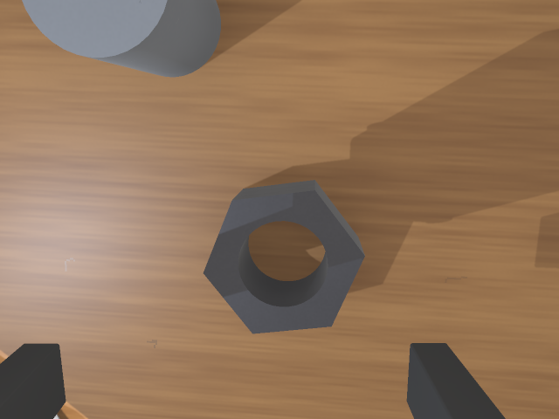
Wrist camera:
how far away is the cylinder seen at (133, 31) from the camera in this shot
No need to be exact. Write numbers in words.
Nine centimetres

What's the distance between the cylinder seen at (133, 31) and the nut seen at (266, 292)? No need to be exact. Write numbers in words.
Eight centimetres

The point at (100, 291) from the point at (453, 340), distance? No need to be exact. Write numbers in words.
Twelve centimetres

